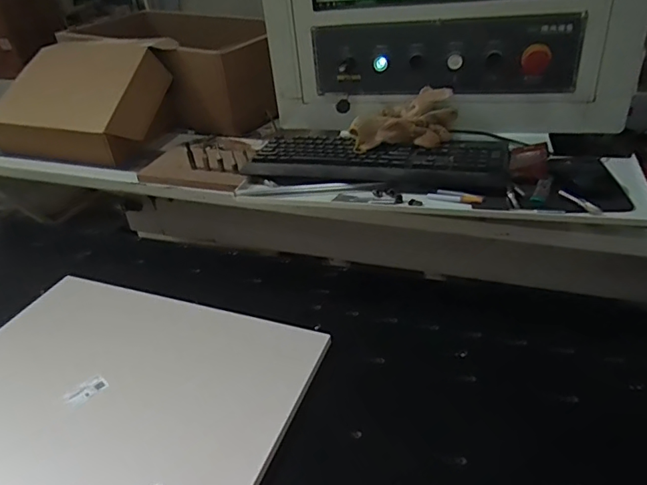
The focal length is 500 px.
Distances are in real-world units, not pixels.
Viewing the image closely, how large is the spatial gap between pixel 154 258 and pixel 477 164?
69.7 cm

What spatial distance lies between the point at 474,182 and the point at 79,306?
709 mm

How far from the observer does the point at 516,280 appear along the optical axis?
3.692 feet

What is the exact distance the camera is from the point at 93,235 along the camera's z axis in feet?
3.951

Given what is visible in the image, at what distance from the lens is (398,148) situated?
2.911 ft

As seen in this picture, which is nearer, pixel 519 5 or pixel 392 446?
pixel 392 446

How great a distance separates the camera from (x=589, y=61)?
85.6 cm

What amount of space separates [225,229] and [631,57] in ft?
3.623

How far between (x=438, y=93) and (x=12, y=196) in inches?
49.00

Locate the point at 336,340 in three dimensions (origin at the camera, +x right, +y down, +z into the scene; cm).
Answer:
(2.2, 16.3, 84.1)

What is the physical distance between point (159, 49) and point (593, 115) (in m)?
0.974

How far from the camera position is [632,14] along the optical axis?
0.795 m

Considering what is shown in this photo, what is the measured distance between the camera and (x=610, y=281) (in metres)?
0.938

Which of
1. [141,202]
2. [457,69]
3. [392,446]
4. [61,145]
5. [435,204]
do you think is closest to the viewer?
[392,446]

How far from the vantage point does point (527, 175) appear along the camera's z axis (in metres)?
0.794

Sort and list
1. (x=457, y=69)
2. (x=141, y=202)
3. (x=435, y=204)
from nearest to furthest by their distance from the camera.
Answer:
(x=435, y=204)
(x=457, y=69)
(x=141, y=202)

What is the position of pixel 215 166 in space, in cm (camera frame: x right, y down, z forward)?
(-23.0, -16.1, 107.3)

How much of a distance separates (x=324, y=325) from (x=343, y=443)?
232 millimetres

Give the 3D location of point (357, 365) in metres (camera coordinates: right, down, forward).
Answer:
(0.053, 0.194, 0.797)

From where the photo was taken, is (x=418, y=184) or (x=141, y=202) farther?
(x=141, y=202)

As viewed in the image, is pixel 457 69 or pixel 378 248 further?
pixel 378 248

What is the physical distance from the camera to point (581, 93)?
2.894 feet

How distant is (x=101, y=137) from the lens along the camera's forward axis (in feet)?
3.710
